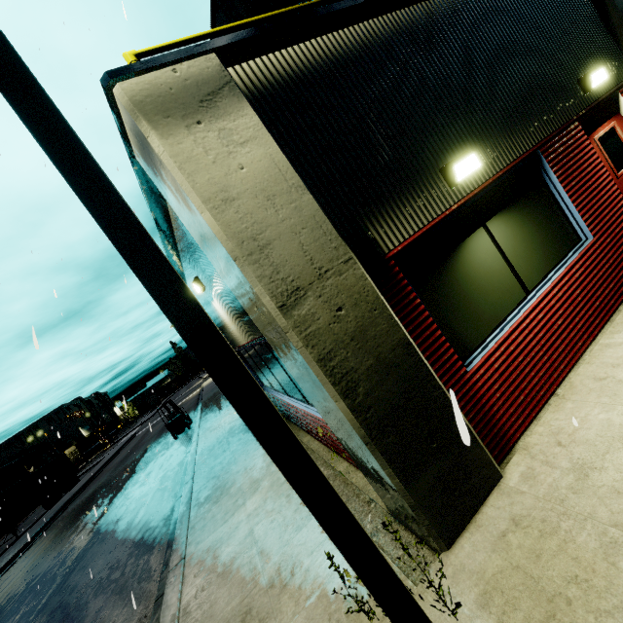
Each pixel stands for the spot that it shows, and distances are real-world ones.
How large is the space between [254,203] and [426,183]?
2147 mm

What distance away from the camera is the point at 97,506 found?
1602 centimetres

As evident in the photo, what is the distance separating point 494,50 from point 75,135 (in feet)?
18.0

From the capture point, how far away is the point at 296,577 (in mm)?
3600

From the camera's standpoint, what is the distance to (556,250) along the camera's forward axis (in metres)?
4.39

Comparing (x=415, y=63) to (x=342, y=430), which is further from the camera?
(x=415, y=63)

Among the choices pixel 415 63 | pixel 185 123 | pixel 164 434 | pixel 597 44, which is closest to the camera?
pixel 185 123

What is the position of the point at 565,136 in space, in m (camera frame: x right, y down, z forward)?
(3.78, -2.61, 4.64)

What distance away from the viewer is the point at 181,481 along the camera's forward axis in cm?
1053

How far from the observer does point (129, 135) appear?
9.77ft

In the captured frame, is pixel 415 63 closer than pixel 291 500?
Yes

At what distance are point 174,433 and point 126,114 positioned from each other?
19744mm

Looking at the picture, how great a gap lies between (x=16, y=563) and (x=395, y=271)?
24.8m

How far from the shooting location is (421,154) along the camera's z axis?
3.69m

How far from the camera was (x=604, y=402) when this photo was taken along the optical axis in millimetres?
3143

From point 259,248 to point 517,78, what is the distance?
4795 mm

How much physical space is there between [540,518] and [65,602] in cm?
1110

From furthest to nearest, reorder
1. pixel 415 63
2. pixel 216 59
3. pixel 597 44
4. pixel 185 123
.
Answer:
pixel 597 44
pixel 415 63
pixel 216 59
pixel 185 123

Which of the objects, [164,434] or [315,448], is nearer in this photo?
[315,448]

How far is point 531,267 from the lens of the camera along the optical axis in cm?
418

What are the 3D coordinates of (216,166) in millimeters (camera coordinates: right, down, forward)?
(-808, -1230, 2650)

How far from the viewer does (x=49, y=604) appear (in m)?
8.37

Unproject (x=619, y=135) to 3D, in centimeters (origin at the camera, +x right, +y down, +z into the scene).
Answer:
(530, -302, 536)
